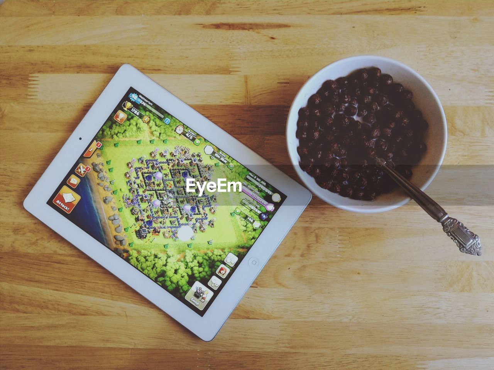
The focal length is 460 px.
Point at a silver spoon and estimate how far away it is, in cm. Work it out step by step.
Location: (437, 213)
Edge pixels: (377, 158), (481, 253)
Apparent size = √((481 − 377)² + (253 − 158)²) = 141 px
True size ≈ 12.5 cm
Depth = focal length × true size / apparent size = 460 × 12.5 / 141 = 40.8 cm
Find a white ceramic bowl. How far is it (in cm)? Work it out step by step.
Location: (420, 101)
Edge pixels: (289, 113), (445, 143)
Apparent size = √((445 − 289)² + (143 − 113)²) = 159 px
True size ≈ 15.1 cm
Depth = focal length × true size / apparent size = 460 × 15.1 / 159 = 43.7 cm
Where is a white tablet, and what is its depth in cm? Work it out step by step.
Location: (168, 200)
Edge pixels: (73, 133), (259, 269)
Apparent size = √((259 − 73)² + (269 − 133)²) = 230 px
True size ≈ 25.3 cm
Depth = focal length × true size / apparent size = 460 × 25.3 / 230 = 50.6 cm
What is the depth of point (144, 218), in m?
0.508
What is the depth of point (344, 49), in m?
0.513
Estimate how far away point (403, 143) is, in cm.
45.0
